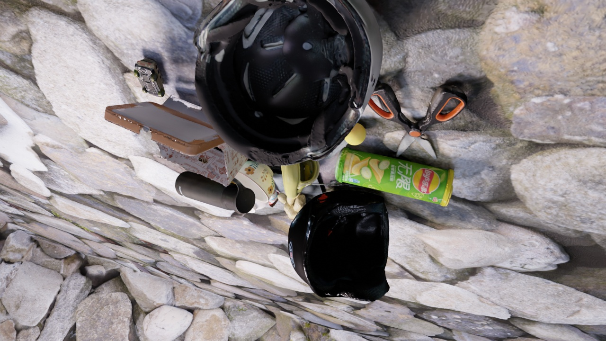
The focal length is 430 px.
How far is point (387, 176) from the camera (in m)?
0.800
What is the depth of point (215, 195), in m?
1.020
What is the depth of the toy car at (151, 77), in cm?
83.0
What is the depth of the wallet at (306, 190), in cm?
104.6
